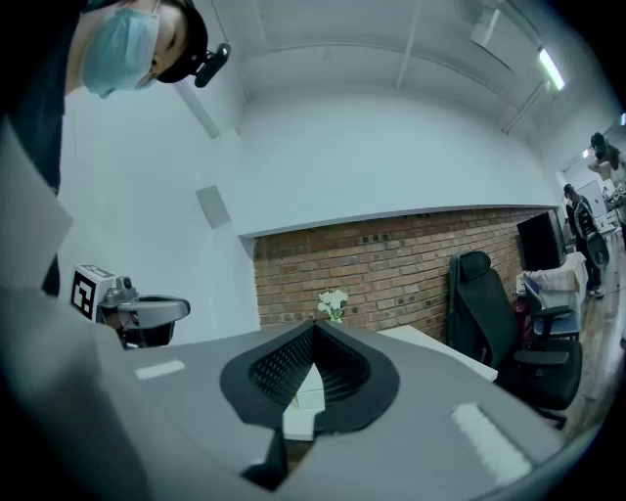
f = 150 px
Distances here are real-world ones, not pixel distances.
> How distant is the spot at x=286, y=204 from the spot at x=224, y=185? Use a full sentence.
The spot at x=224, y=185 and the spot at x=286, y=204 sit about 0.378 m from each other.
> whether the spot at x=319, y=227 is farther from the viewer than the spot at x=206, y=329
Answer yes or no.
yes
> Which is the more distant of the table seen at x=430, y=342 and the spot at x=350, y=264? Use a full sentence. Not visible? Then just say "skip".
Of the table seen at x=430, y=342 and the spot at x=350, y=264, the one farther from the camera is the spot at x=350, y=264.
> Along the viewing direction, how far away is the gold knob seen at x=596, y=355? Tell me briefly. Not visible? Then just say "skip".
skip
